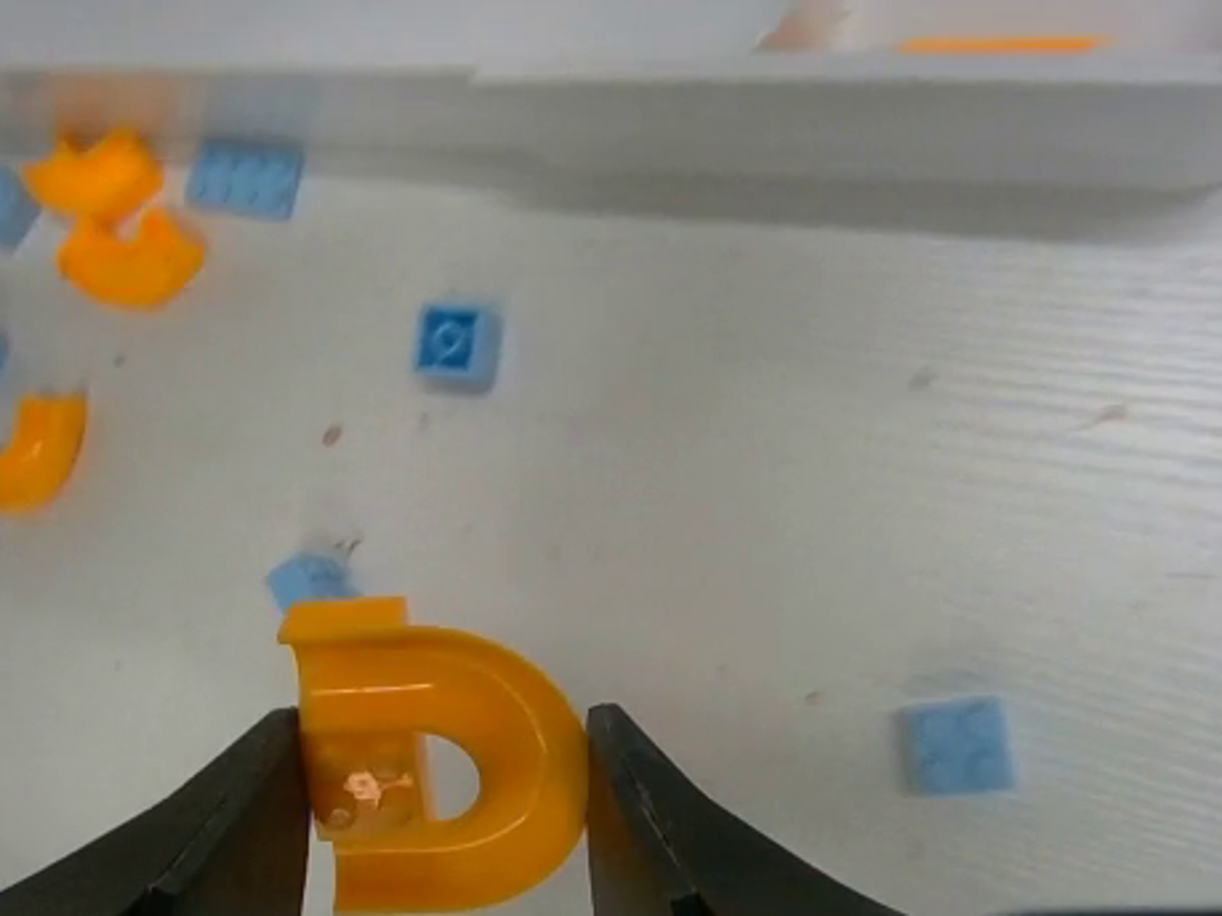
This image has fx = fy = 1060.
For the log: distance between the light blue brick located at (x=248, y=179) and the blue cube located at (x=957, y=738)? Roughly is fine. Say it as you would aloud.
Twenty centimetres

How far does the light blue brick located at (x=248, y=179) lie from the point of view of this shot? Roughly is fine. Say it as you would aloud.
Twenty-six centimetres

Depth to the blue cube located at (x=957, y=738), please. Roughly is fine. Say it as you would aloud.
Nineteen centimetres

